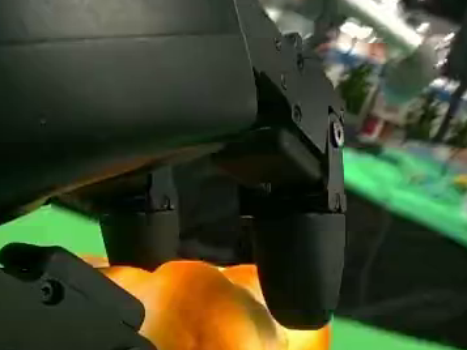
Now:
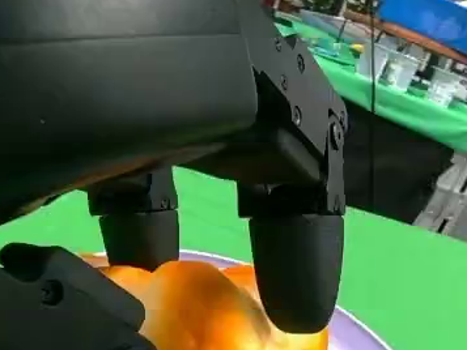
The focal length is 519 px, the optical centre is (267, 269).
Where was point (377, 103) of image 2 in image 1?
out of view
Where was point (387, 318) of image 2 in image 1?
out of view
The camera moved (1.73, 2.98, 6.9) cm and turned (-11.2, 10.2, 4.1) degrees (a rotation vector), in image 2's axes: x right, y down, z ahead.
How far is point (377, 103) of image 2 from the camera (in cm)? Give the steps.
Match in image 1: out of view, so can't triangulate
Depth ≈ 90.8 cm
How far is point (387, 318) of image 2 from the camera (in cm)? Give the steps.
Match in image 1: out of view, so can't triangulate
Depth ≈ 35.8 cm
